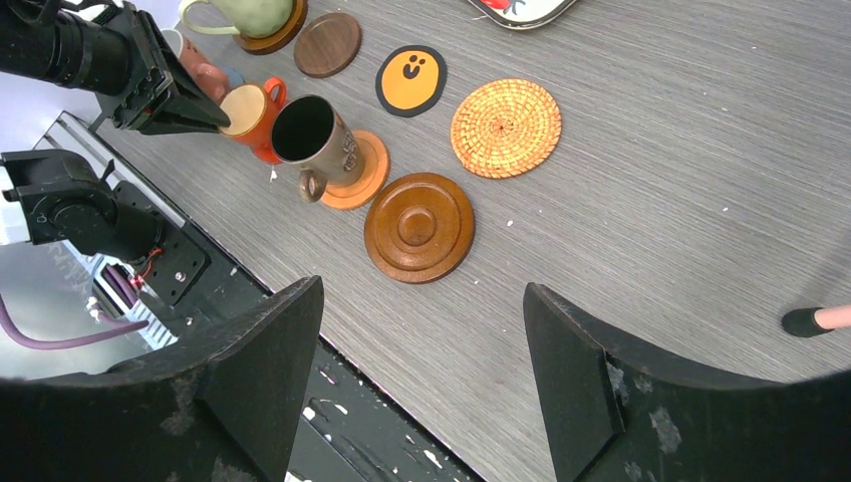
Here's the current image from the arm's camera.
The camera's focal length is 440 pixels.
Prompt: So which is further, the tan cup at pixel (326, 163) or the pink cup at pixel (211, 79)? Answer in JSON.
Response: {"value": "pink cup"}

Prompt: How wide should I open the fingers to get around the brown wooden coaster at pixel (420, 218) (cm)? Round it. Answer in JSON.
Response: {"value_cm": 11}

Prompt: the depth at the brown wooden coaster at pixel (420, 218) (cm)? Round it. Answer in JSON.
Response: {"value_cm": 42}

